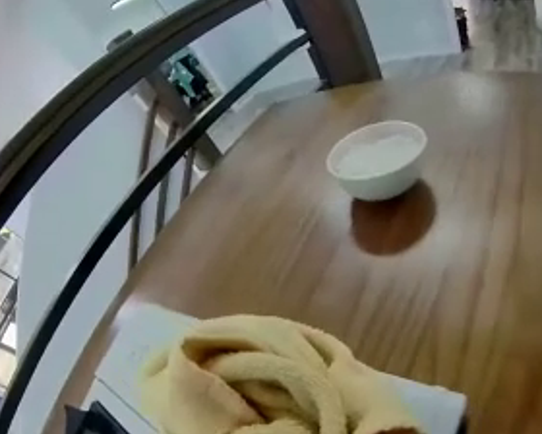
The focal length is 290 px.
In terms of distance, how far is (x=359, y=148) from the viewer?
1.056 ft

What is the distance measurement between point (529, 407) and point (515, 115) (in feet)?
1.110

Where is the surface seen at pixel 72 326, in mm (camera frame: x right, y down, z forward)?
(-1263, 587, 1591)

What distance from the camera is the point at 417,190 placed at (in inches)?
11.09

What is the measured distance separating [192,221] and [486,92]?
0.480 m

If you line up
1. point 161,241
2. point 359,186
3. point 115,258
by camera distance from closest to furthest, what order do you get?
point 359,186 → point 161,241 → point 115,258

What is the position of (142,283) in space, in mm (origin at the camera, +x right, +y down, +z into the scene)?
(-205, 95, 445)

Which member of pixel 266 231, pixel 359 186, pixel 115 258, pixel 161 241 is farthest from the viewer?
pixel 115 258

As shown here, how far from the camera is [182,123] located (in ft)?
6.954

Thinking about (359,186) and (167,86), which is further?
(167,86)

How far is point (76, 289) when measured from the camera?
49.6 cm

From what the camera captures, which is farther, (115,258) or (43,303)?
(115,258)

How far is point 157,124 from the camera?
2091 mm

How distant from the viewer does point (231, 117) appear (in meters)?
3.786

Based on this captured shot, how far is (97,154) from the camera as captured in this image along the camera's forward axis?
6.026ft

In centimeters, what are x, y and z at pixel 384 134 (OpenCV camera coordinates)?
(11.7, -9.3, 31.3)

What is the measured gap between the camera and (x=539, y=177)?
219 millimetres

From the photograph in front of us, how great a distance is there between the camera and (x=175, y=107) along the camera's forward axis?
2075 millimetres

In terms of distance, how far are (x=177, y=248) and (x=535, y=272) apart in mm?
445

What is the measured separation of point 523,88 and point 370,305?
1.278 ft

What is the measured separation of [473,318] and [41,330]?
0.635 meters

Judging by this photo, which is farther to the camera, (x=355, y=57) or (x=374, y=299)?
(x=355, y=57)

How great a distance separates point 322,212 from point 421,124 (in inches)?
7.17
